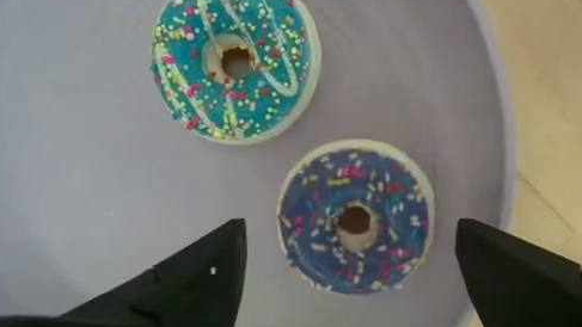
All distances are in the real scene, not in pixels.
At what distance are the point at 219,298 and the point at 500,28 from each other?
4.22 inches

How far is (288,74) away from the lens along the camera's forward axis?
0.351ft

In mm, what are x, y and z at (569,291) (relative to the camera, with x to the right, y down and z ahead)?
(48, 22, 63)

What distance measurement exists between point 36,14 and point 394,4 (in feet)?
0.36

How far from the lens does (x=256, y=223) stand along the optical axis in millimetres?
130

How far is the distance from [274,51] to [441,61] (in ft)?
0.16

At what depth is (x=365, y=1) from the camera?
11.0 cm

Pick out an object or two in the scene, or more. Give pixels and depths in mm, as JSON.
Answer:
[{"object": "tiny teal donut", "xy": [236, 56], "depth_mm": 111}, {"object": "tiny purple donut", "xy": [355, 218], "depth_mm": 107}]

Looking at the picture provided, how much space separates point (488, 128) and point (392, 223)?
44 millimetres

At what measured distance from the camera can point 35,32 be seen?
12.8 cm

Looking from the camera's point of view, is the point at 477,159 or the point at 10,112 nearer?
the point at 477,159

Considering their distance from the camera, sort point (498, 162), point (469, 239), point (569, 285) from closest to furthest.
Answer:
point (569, 285)
point (469, 239)
point (498, 162)

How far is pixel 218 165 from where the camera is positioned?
12.9 cm

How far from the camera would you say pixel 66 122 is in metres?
0.14

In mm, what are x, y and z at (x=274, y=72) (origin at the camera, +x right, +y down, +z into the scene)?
(-4, -25, 107)

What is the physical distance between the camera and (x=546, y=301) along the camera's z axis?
0.225 feet

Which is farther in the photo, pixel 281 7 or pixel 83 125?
pixel 83 125

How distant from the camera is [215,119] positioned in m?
0.11
